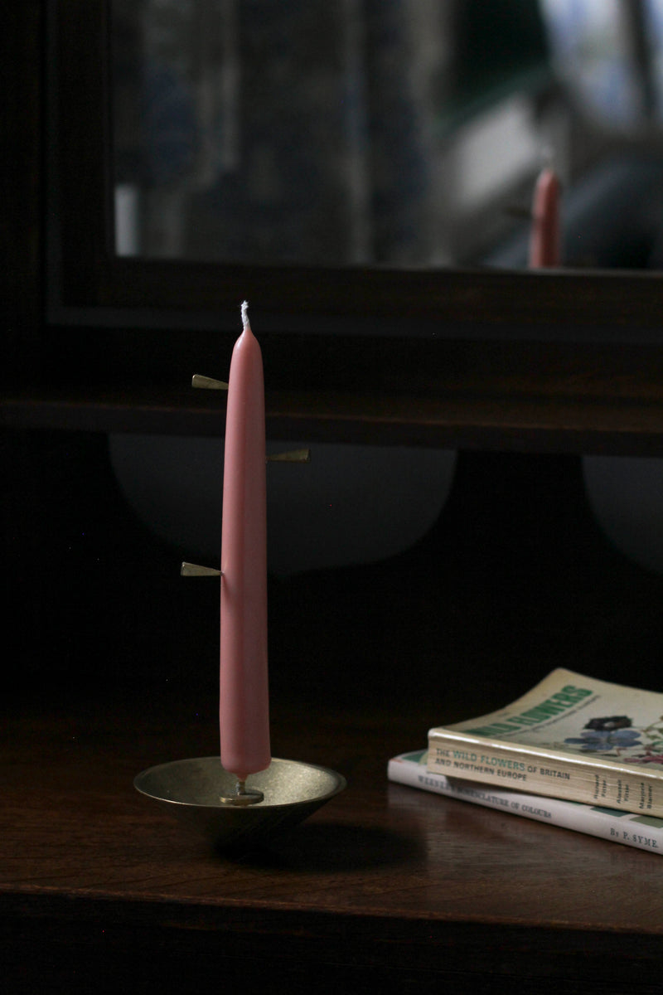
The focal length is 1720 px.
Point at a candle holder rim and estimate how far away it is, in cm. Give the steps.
Position in the image: (258, 806)
Endpoints: (133, 784), (346, 786)
Size in the image = √((346 - 133)² + (786 - 784)²) = 213 px
Real size ≈ 10.0 cm
Depth = focal length × real size / size in the image = 1720 × 10.0 / 213 = 80.8 cm
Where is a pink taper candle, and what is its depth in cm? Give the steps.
Position in the image: (244, 564)
Endpoints: (244, 305), (244, 779)
Size in the image = 779 - 305 = 474 px
Real size ≈ 21.7 cm
Depth = focal length × real size / size in the image = 1720 × 21.7 / 474 = 78.7 cm
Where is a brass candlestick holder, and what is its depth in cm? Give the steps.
Position in the image: (225, 806)
Endpoints: (135, 786), (342, 790)
Size in the image = √((342 - 135)² + (790 - 786)²) = 207 px
Real size ≈ 9.8 cm
Depth = focal length × real size / size in the image = 1720 × 9.8 / 207 = 81.4 cm
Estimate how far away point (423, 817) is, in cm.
88.9
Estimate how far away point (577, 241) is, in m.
1.14
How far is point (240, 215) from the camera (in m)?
1.14
